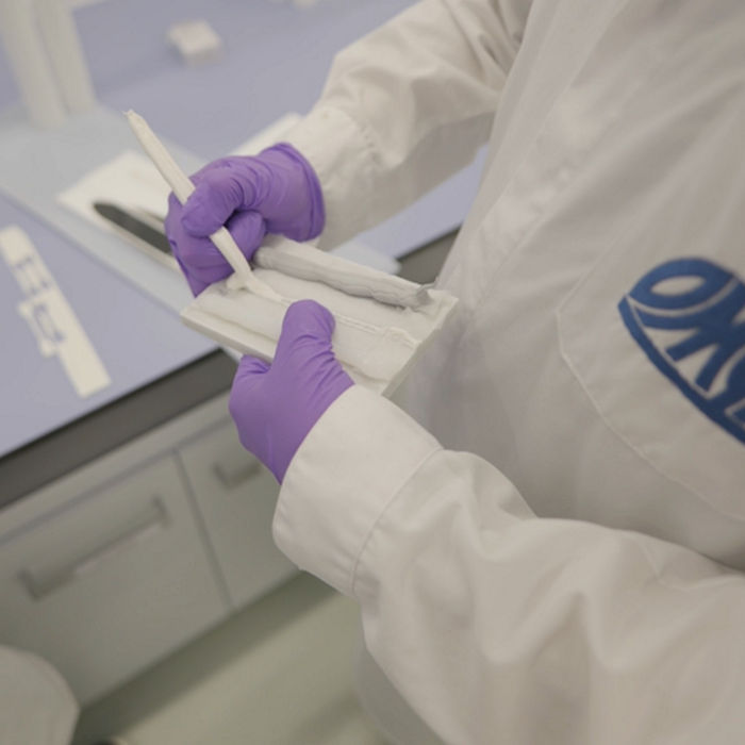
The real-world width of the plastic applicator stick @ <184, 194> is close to 10mm.
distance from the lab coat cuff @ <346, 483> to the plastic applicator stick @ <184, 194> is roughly 228mm
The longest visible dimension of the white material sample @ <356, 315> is 149mm.
